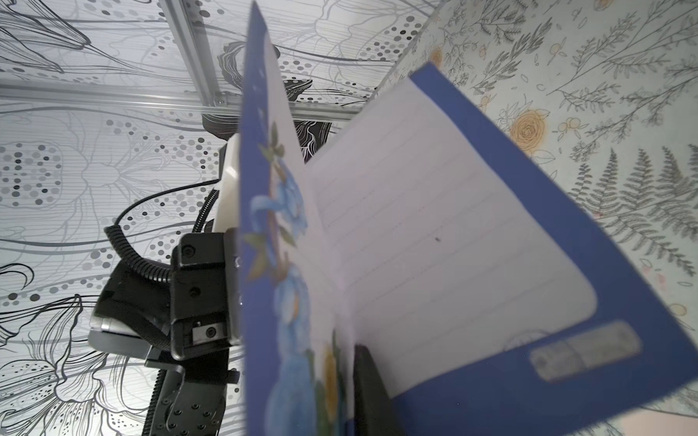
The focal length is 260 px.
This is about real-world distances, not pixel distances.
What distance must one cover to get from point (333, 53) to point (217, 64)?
0.844ft

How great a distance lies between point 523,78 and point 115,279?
43.4 cm

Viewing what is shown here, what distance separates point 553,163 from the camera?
27.9 centimetres

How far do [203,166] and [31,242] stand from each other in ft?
1.26

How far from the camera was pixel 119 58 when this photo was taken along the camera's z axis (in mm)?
512

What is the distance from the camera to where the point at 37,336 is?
1.775 ft

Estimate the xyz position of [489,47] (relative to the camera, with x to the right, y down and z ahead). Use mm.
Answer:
(182, -208, 343)

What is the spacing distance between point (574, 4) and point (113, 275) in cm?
45.7

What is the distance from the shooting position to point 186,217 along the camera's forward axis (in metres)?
0.65

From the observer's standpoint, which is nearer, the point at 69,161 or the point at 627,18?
the point at 627,18

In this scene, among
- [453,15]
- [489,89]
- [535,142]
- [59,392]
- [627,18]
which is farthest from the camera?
[59,392]

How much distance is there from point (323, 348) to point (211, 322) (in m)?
0.11

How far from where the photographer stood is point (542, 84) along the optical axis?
284 millimetres

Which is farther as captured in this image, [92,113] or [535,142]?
[92,113]

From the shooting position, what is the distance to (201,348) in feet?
0.50

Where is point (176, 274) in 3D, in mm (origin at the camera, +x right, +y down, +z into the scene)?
(-107, 32, 158)

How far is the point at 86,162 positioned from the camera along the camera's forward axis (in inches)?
23.35

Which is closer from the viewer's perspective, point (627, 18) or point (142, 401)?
point (627, 18)

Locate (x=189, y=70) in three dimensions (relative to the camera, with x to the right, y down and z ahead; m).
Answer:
(-0.336, -0.288, 0.527)

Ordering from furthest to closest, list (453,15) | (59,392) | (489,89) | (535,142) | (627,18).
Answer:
(59,392) → (453,15) → (489,89) → (535,142) → (627,18)

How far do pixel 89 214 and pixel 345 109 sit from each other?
700mm

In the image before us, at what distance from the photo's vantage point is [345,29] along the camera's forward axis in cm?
50.0

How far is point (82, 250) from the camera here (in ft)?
1.90
